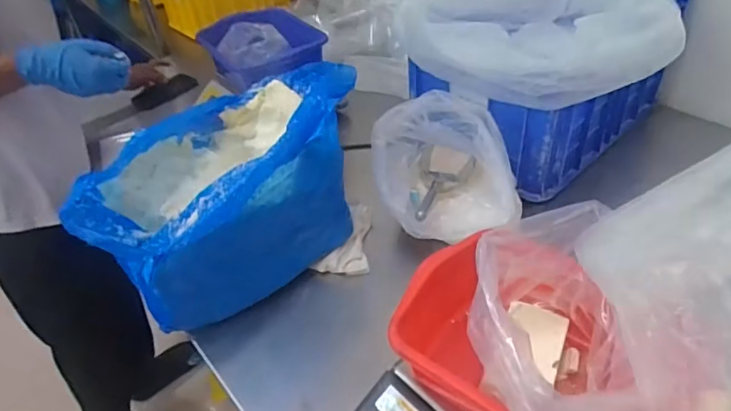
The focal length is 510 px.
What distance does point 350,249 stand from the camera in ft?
2.86

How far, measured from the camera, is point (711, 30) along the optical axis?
1014mm

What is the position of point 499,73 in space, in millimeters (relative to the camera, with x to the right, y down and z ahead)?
(205, -202, 776)

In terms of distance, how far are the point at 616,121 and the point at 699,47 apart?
0.25m

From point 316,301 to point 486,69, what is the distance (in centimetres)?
44.6

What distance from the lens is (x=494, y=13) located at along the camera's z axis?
1101 mm

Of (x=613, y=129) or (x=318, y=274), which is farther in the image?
(x=613, y=129)

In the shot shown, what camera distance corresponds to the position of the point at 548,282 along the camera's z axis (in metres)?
0.53

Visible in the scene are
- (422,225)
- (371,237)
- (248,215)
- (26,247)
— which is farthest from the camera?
(26,247)

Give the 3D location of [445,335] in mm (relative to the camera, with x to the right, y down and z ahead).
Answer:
(95, 154, 602)

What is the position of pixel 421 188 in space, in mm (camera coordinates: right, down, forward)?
(99, -31, 899)

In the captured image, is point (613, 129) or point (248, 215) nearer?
point (248, 215)

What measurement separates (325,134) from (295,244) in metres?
0.19

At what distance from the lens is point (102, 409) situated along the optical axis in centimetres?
139.5

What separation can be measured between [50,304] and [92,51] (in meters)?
0.68

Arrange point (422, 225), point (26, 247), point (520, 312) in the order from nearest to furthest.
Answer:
point (520, 312) → point (422, 225) → point (26, 247)

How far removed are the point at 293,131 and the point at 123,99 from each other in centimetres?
90.3

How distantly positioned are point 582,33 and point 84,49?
0.79m

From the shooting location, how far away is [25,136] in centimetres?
100.6

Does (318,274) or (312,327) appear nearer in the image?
(312,327)

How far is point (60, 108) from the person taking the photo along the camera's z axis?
3.433 feet

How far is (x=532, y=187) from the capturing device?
916 millimetres

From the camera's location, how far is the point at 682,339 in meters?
0.30
